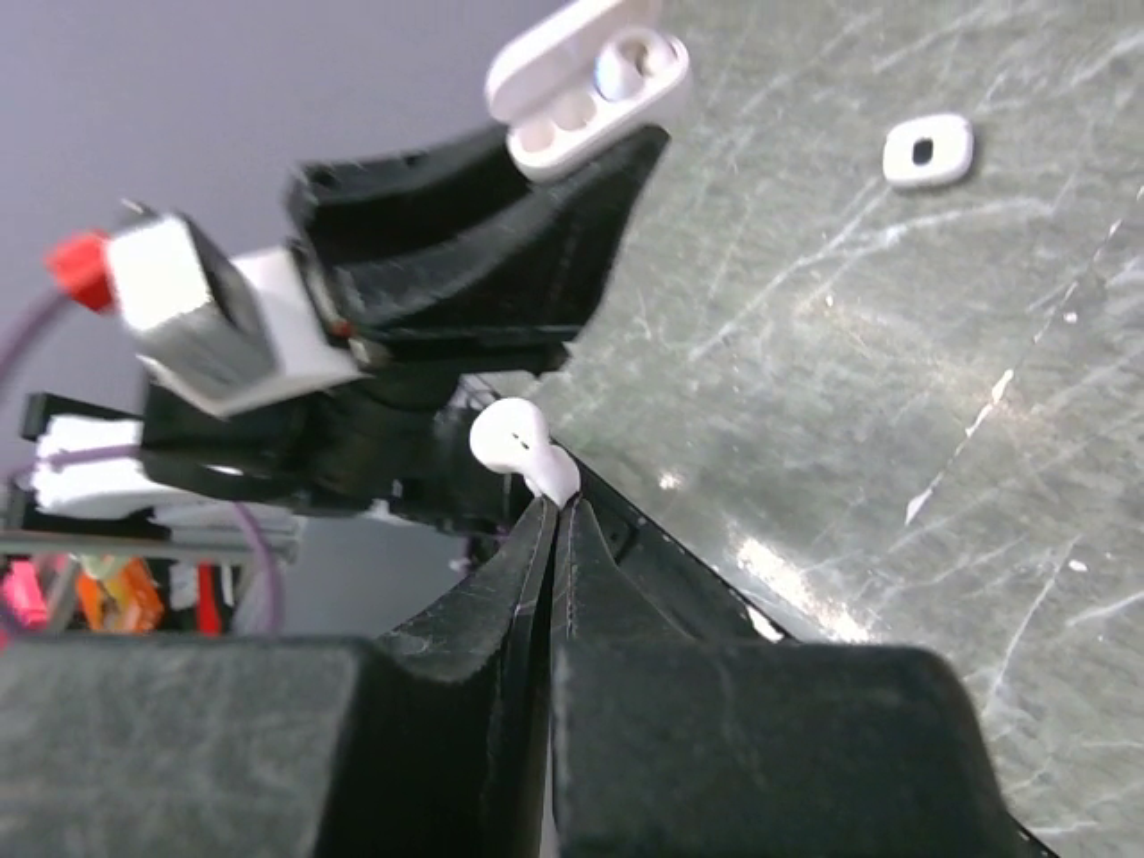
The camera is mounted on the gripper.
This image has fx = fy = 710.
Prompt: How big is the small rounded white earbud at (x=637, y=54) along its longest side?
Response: ~2.7 centimetres

